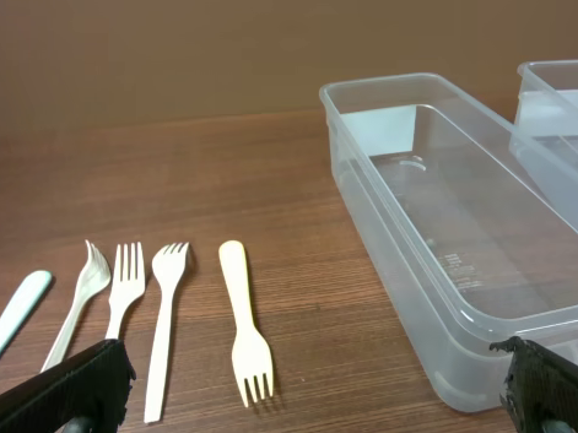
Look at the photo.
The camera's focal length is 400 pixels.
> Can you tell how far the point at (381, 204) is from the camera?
25.3 centimeters.
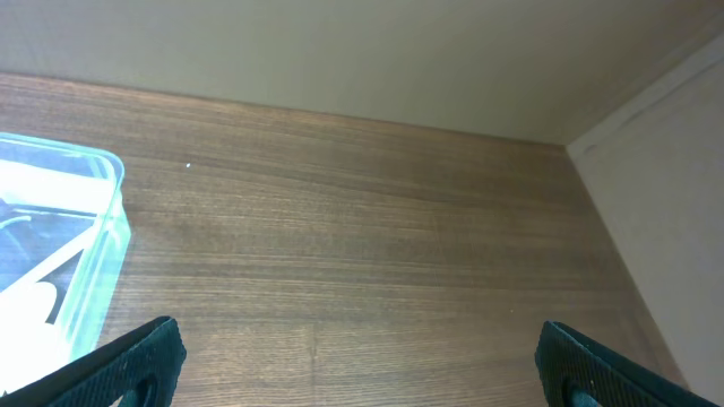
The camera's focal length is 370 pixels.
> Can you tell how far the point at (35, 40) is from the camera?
37.0 centimeters.
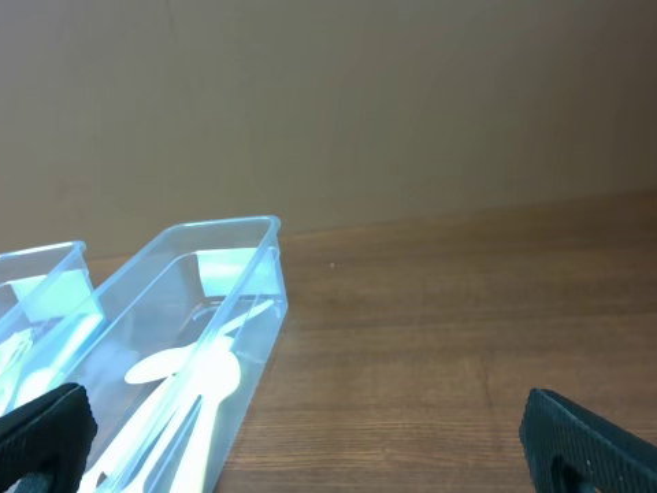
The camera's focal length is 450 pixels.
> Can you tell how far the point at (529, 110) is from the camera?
55.2 centimeters.
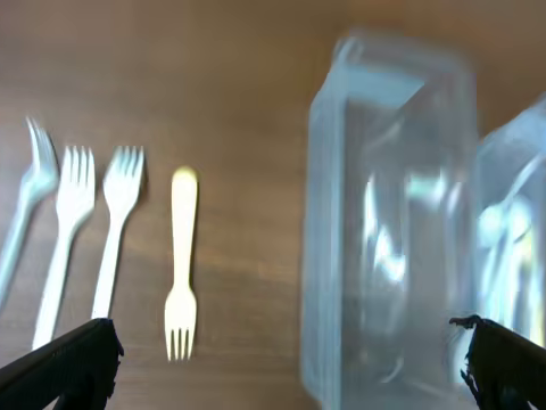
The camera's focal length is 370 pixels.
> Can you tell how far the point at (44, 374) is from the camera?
7.2 centimeters.
